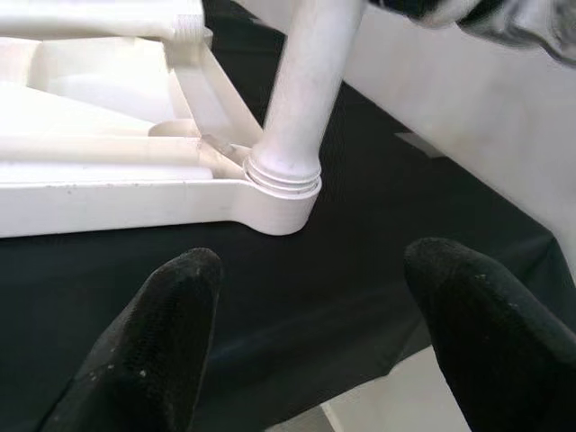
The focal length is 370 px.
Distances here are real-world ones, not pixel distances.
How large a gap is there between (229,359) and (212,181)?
0.376ft

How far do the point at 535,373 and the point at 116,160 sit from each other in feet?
0.788

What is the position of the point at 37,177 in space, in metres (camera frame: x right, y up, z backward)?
(-0.151, 0.023, -0.217)

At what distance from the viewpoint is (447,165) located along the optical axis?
18.31 inches

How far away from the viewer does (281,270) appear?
0.263 metres

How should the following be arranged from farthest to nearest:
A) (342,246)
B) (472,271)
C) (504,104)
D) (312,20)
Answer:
(504,104) > (342,246) > (312,20) > (472,271)

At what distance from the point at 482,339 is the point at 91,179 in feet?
0.755

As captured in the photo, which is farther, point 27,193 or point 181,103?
point 181,103

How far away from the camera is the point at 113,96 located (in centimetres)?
33.3

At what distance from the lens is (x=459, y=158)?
466 millimetres

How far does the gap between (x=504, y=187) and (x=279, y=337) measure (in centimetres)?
34.3

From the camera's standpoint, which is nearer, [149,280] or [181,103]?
[149,280]

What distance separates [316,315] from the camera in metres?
0.243

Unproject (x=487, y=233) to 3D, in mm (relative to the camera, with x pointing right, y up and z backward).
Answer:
(197, -18, -361)

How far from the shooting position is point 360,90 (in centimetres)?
59.0

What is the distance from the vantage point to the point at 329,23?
0.695 feet

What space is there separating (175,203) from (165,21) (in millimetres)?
256

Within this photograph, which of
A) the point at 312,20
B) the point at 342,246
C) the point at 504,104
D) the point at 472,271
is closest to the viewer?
the point at 472,271

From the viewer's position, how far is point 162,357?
62 mm

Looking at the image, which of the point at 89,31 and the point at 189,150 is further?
the point at 89,31

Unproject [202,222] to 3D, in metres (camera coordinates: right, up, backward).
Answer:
(-0.067, -0.006, -0.280)

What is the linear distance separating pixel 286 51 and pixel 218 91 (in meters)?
0.189

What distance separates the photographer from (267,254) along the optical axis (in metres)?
0.272
